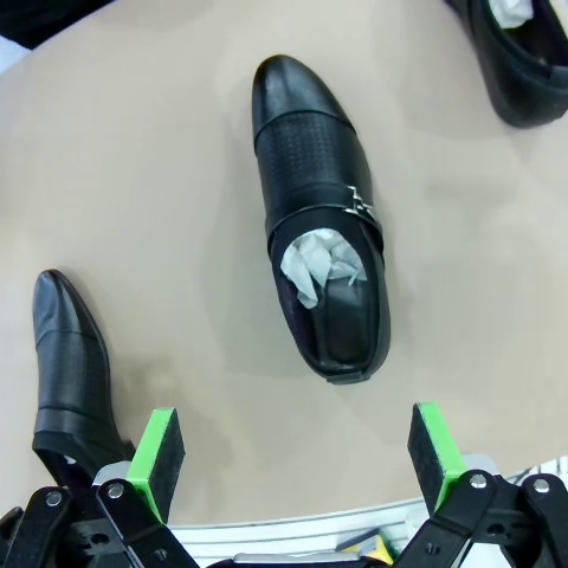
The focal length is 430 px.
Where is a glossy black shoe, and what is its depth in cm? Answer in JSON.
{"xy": [309, 153], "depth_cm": 30.2}
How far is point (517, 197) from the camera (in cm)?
33.4
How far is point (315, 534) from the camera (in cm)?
54.8
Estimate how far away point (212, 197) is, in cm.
38.3
